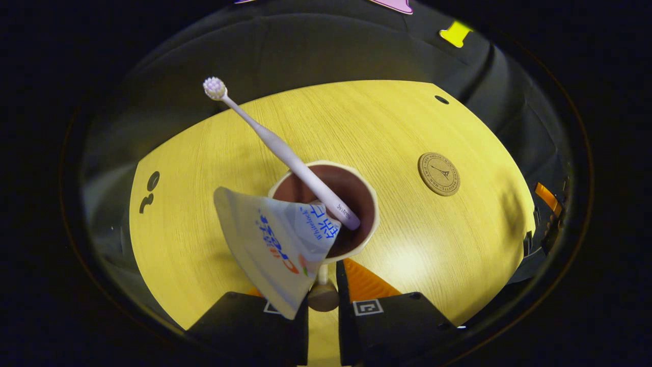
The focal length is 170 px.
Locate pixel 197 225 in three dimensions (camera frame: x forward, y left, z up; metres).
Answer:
(0.176, 0.183, -0.061)

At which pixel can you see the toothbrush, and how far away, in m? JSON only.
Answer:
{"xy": [277, 148], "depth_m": 0.094}

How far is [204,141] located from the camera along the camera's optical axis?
0.786 feet

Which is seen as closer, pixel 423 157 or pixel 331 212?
pixel 331 212

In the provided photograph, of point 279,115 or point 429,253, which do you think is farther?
point 279,115

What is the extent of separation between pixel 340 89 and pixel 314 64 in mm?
93

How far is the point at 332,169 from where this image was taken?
0.118 metres

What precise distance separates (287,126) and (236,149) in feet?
0.318

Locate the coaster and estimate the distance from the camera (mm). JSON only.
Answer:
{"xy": [438, 174], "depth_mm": 224}

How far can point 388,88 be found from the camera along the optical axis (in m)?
0.332

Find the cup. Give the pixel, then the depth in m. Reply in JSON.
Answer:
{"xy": [360, 194], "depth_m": 0.119}

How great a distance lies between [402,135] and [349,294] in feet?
0.928

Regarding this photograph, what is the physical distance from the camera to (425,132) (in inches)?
10.49

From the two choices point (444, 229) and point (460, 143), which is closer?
point (444, 229)

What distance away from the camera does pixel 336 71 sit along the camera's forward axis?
29.1cm

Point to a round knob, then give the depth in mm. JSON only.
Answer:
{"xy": [322, 296], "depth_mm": 78}

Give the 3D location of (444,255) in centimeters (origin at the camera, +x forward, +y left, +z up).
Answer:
(17.1, -17.4, -11.3)

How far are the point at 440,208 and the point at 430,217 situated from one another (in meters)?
0.029

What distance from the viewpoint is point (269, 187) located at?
0.682 ft

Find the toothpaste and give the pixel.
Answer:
(277, 242)

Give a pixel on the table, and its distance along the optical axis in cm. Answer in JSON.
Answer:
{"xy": [408, 127], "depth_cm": 26.7}

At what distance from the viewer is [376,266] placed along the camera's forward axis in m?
0.169

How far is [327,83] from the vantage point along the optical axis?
32.0 cm
